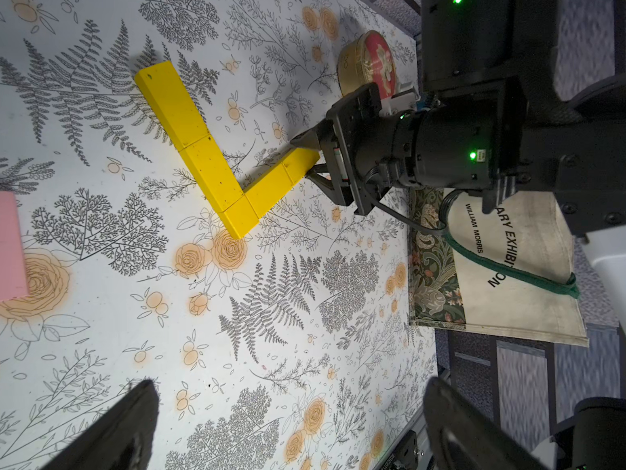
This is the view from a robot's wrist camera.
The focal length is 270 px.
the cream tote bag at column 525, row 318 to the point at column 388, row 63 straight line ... 16.5 inches
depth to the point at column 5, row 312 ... 5.9 inches
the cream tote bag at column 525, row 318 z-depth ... 17.8 inches
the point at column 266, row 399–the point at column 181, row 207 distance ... 8.4 inches
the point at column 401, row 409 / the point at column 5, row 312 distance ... 22.8 inches
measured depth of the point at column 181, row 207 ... 9.1 inches
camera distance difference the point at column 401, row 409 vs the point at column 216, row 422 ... 10.9 inches
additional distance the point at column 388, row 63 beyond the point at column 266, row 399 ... 4.8 inches
